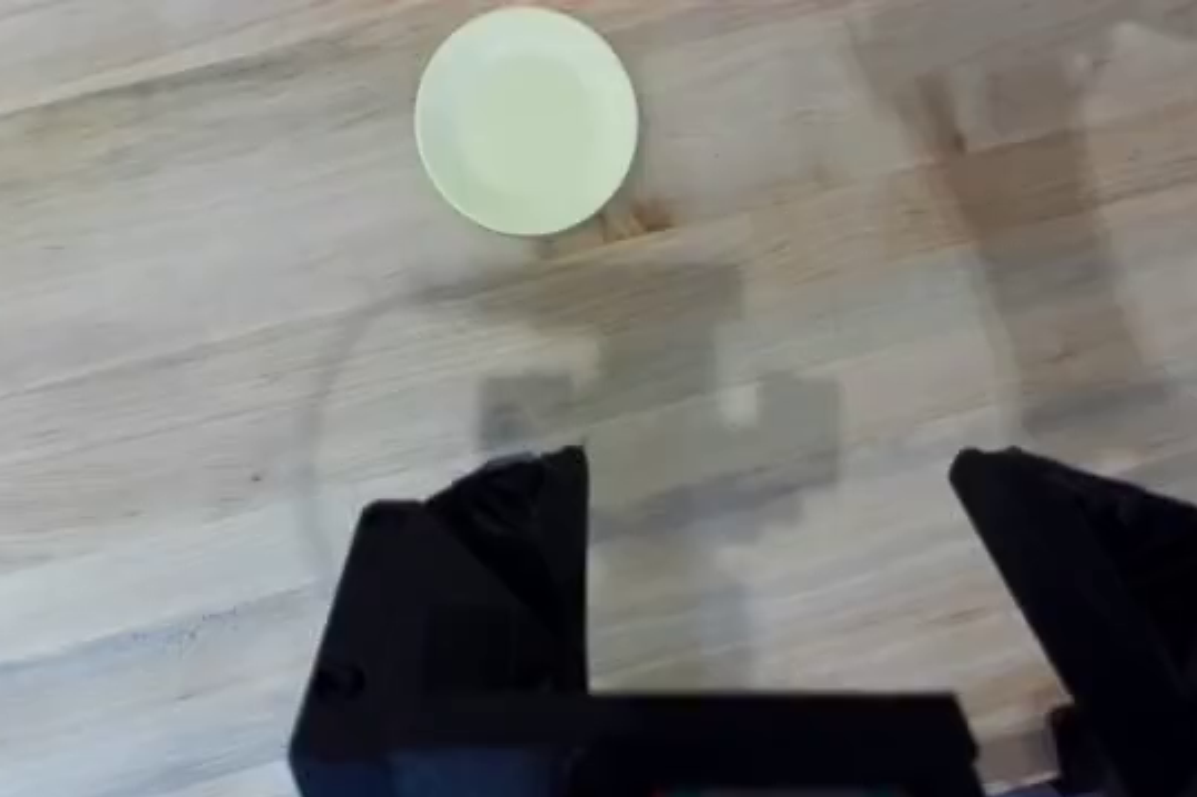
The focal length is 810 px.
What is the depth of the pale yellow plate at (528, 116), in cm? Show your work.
Real size ≈ 11.7 cm
Opposite edges: (414, 123), (639, 123)
Apparent size = 639 − 414 = 225 px
Distance from the camera = focal length × real size / apparent size = 810 × 11.7 / 225 = 42.1 cm
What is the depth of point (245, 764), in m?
0.448
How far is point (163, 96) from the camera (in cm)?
41.7
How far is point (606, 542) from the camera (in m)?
0.447
